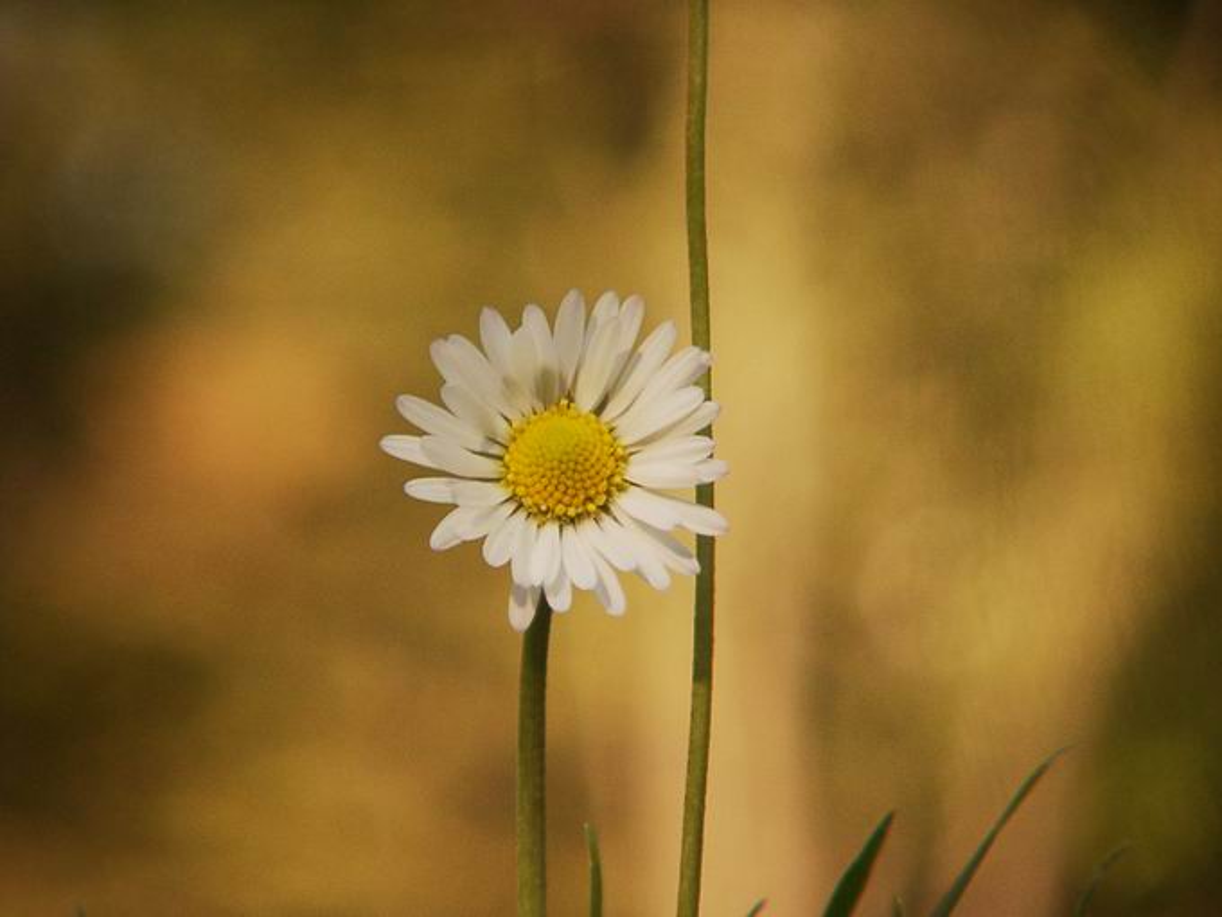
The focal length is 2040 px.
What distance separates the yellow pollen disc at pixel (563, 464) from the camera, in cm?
13.3 centimetres
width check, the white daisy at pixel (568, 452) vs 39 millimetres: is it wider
nope
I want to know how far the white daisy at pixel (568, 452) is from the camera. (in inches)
5.2 inches
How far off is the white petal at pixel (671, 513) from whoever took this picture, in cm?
13.0 centimetres
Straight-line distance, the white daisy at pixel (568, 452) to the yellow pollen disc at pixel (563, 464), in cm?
0.1 centimetres
